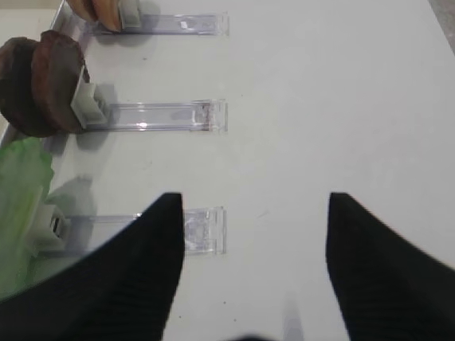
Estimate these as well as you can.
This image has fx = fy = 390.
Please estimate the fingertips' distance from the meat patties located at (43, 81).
Approximately 21.4 centimeters
